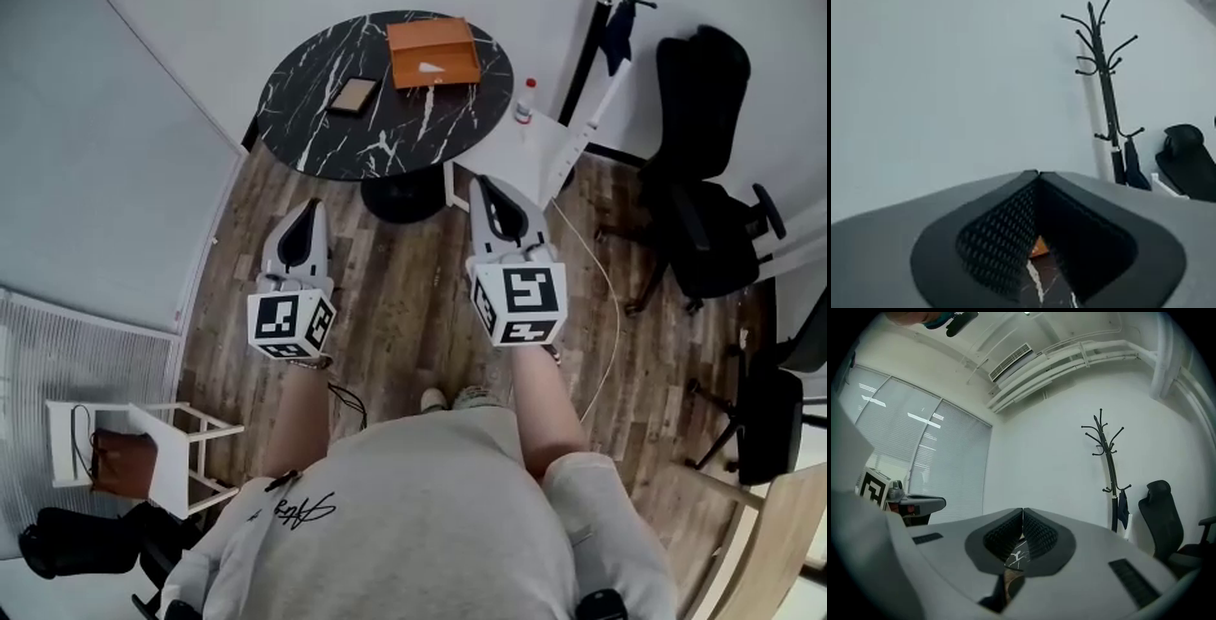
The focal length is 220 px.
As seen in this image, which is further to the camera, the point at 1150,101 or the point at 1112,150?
the point at 1150,101

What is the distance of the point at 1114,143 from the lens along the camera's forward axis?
101.6 centimetres

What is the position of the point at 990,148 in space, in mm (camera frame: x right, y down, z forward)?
(-165, -23, 1145)

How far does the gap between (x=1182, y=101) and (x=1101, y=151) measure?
69.9 centimetres

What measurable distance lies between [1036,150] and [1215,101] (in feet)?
4.484

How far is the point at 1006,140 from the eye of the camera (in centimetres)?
115.1

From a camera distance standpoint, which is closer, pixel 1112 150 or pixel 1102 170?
pixel 1112 150

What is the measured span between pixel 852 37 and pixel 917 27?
42.3 centimetres

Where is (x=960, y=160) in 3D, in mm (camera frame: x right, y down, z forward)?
(-308, 40, 1132)

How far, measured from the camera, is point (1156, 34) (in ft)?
4.060

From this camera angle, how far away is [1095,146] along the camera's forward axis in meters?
1.202

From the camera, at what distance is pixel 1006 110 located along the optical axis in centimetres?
114.6

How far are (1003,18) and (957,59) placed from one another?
1.218 feet

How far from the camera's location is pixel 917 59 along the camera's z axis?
3.571ft

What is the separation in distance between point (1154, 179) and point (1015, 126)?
68.8 cm

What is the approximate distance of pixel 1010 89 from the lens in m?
1.146

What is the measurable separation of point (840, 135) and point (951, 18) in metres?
0.901

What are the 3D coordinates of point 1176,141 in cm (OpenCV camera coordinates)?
(79.5, -1.5, 105.1)

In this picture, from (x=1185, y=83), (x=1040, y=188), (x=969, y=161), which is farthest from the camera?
(x=1185, y=83)

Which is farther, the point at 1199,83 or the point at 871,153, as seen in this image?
the point at 1199,83

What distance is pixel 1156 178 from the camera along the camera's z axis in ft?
2.794

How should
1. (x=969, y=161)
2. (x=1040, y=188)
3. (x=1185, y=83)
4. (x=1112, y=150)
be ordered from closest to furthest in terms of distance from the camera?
(x=1040, y=188), (x=1112, y=150), (x=969, y=161), (x=1185, y=83)

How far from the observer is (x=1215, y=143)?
4.239 feet
